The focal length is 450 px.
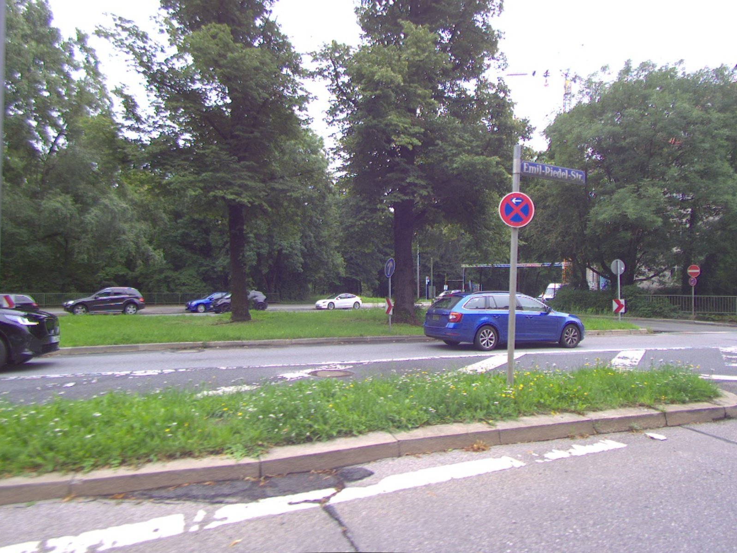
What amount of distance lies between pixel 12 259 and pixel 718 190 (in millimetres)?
44173

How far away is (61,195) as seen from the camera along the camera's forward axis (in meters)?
31.9

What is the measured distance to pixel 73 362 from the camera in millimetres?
8458

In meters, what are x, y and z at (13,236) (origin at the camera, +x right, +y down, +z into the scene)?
(-25.72, -2.80, 32.27)

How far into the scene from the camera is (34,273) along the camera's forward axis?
3405 centimetres

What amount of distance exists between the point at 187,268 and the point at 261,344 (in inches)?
1302

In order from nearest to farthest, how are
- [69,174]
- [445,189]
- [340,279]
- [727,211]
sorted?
[445,189] → [727,211] → [69,174] → [340,279]

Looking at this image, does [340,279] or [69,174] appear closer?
[69,174]

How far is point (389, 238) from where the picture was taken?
68.1 feet

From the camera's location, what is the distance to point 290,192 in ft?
53.2

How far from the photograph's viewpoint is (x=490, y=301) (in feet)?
39.3

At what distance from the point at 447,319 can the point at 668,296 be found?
25455 mm

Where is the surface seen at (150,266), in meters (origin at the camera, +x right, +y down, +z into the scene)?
(-20.78, -0.95, 42.79)

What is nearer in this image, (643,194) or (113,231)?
(643,194)

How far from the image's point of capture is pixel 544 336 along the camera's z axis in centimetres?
1216

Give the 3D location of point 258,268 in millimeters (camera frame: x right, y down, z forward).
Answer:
(-11348, -754, 46269)

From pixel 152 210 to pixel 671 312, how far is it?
39288mm

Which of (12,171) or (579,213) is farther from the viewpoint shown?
(12,171)

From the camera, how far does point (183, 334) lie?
12035mm

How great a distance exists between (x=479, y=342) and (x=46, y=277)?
118 feet

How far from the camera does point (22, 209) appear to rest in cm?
3229

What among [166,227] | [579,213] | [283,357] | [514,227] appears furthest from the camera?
[166,227]

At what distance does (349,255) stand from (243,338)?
221ft
